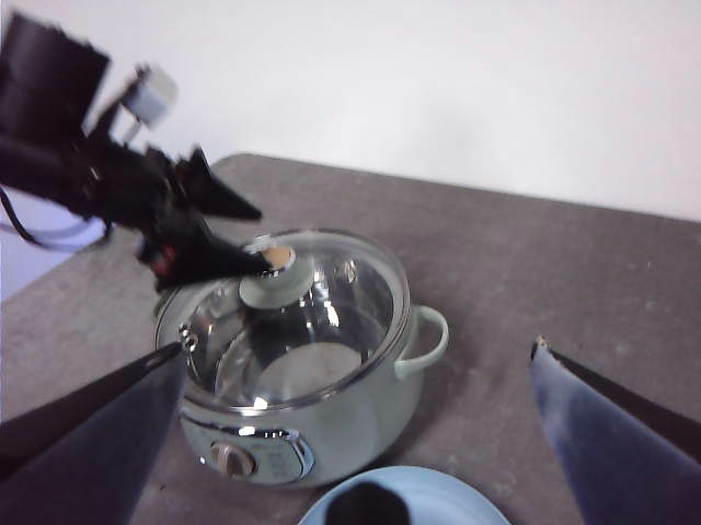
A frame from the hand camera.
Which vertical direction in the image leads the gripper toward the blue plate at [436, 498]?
Down.
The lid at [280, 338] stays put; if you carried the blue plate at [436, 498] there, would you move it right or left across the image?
Left.
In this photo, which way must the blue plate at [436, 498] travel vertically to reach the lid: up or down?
Up.
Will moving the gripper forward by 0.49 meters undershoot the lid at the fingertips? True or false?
False.
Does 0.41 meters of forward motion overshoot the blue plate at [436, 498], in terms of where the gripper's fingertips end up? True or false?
True.
